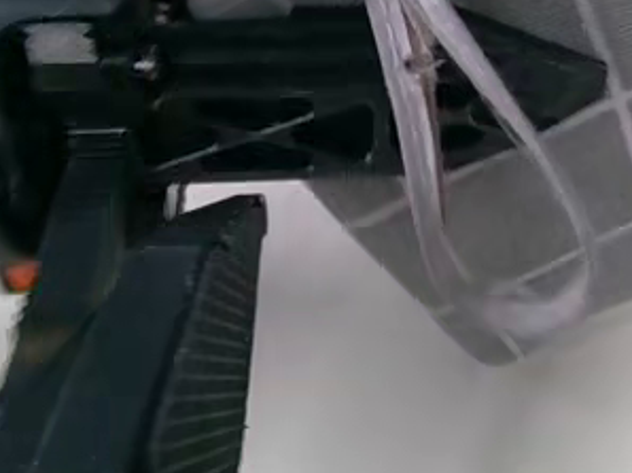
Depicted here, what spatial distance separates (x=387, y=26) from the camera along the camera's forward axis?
11.1 cm

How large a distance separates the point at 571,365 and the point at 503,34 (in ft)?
0.293

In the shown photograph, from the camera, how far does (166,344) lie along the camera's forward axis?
67mm

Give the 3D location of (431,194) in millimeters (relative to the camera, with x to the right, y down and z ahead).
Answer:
(17, -6, 124)

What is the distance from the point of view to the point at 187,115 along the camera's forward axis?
0.126 m

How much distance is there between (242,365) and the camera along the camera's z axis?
0.272ft

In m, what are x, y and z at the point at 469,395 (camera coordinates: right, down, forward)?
(0.034, 0.034, 0.184)

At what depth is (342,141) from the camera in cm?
13.0

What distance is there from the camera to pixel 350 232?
0.157 metres

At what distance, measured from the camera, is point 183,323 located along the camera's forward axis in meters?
0.069

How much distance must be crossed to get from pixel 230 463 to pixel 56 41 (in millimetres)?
63

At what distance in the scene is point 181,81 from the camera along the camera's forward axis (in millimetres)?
122

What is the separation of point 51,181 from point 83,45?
22 millimetres

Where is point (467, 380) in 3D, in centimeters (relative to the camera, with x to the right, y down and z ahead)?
(3.4, 3.2, 18.6)

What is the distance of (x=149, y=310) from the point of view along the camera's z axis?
0.071 meters
